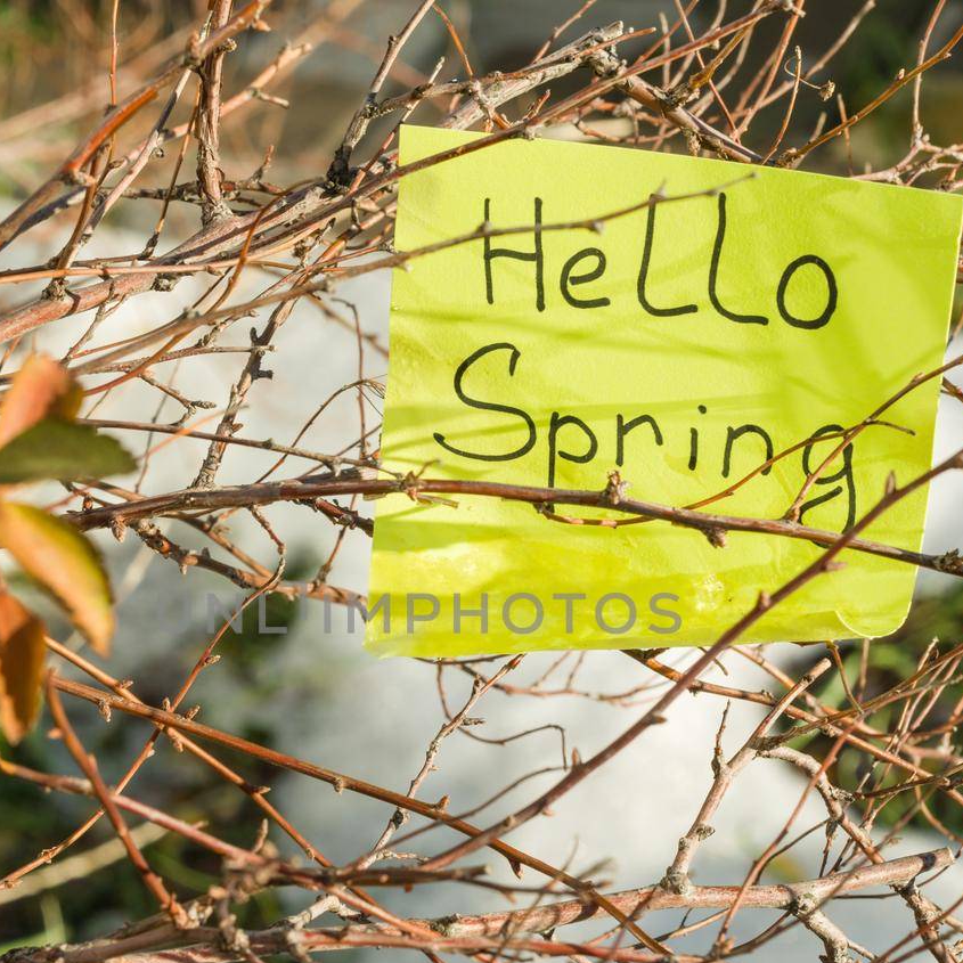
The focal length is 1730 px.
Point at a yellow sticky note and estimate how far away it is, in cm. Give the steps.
Location: (651, 394)
Edge pixels: (388, 465), (946, 307)
Apparent size = sqrt((946 - 388)^2 + (465 - 307)^2) = 580 px
True size ≈ 8.3 cm
Distance = focal length * true size / apparent size = 1730 * 8.3 / 580 = 24.8 cm
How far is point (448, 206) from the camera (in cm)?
23.6
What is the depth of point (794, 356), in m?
0.251
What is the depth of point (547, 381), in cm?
24.6
